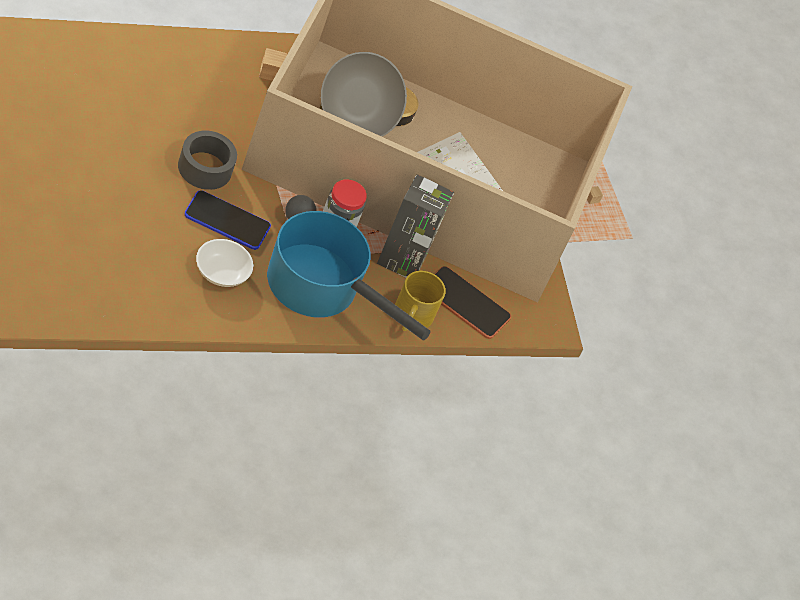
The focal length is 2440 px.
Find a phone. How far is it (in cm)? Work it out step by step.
Pixel: (472, 304)
Opposite edges: (444, 285), (501, 328)
Size in pixels = sqrt((501 - 444)^2 + (328 - 285)^2) = 71 px
Real size: about 13.1 cm
Distance = focal length * real size / size in pixels = 2440 * 13.1 / 71 = 450.2 cm
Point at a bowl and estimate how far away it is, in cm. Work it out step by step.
Pixel: (224, 262)
Opposite edges: (197, 263), (252, 263)
Size in pixels = 252 - 197 = 55 px
Real size: about 9.8 cm
Distance = focal length * real size / size in pixels = 2440 * 9.8 / 55 = 434.8 cm
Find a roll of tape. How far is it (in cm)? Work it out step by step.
Pixel: (211, 147)
Opposite edges: (198, 187), (216, 132)
Size in pixels = sqrt((216 - 198)^2 + (187 - 132)^2) = 58 px
Real size: about 11.1 cm
Distance = focal length * real size / size in pixels = 2440 * 11.1 / 58 = 467.0 cm
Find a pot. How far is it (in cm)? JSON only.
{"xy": [326, 269], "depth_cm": 441.2}
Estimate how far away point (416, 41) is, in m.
4.68
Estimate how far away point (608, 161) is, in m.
6.07
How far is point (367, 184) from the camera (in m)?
4.43
